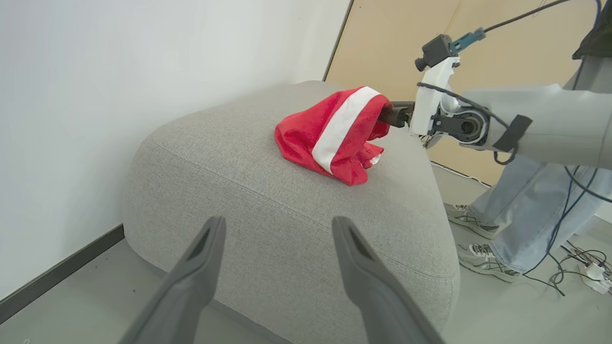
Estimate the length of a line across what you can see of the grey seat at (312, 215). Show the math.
Physical span ≈ 50.9 cm
Endpoints: (160, 127), (456, 299)
Span in pixels = √((456 − 160)² + (299 − 127)²) = 342 px
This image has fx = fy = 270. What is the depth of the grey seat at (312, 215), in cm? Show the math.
Distance from the camera = focal length × physical span / span in pixels = 270 × 50.9 / 342 = 40.2 cm
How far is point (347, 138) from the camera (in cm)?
39.0
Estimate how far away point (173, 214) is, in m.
0.402
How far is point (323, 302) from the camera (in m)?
0.371
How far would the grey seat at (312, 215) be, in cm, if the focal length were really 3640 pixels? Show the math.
Distance from the camera = focal length × physical span / span in pixels = 3640 × 50.9 / 342 = 541.7 cm
